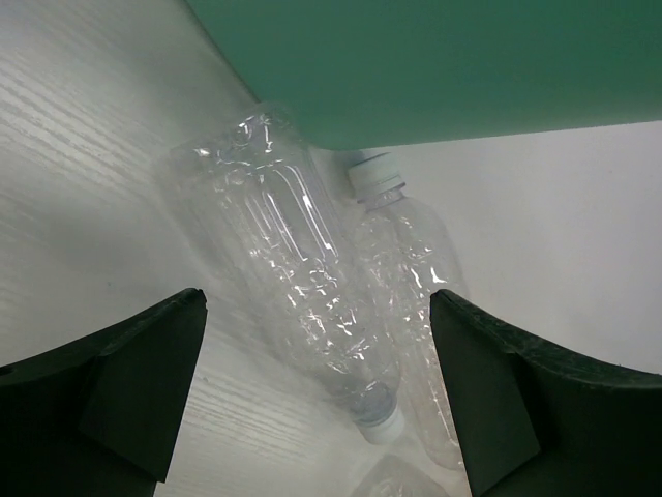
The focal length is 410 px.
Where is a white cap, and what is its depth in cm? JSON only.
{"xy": [373, 176], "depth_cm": 24.2}
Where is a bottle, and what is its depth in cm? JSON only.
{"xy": [256, 192], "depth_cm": 23.1}
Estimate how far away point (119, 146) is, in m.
0.192
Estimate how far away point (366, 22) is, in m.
0.123
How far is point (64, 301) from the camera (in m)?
0.185
